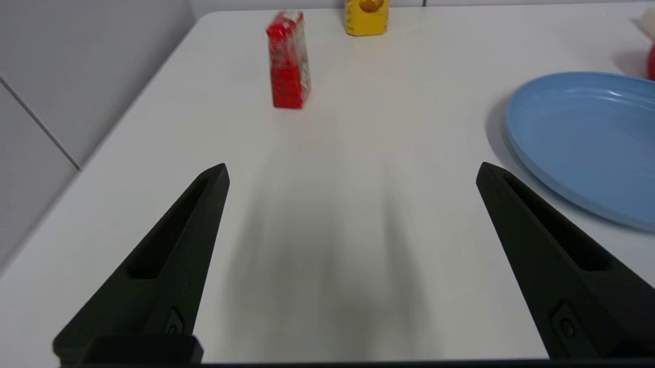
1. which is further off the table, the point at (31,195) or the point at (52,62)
The point at (52,62).
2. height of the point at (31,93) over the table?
2.8 inches.
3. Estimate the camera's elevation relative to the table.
8.3 inches.
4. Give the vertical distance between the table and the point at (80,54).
2.7 inches.
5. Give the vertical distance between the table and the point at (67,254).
0.0 inches.
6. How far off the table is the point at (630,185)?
0.0 inches.
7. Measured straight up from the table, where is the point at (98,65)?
1.9 inches.
